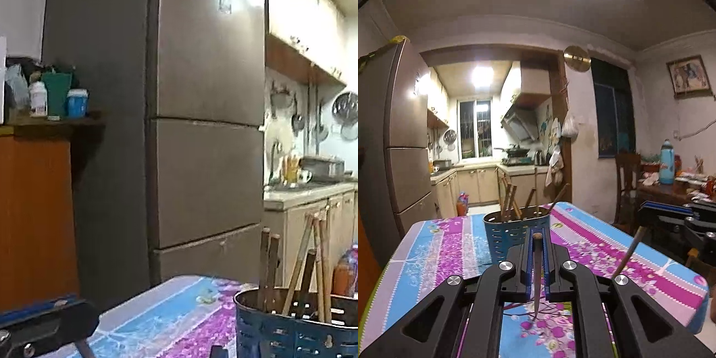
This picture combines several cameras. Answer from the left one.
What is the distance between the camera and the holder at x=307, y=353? approx. 1.1ft
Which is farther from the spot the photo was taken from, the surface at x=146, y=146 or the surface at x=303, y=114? the surface at x=303, y=114
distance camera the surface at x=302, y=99 approx. 11.4ft
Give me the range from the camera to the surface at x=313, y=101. approx. 11.8ft
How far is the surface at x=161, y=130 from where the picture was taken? approx. 3.6ft
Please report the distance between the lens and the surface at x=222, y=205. approx. 4.2ft
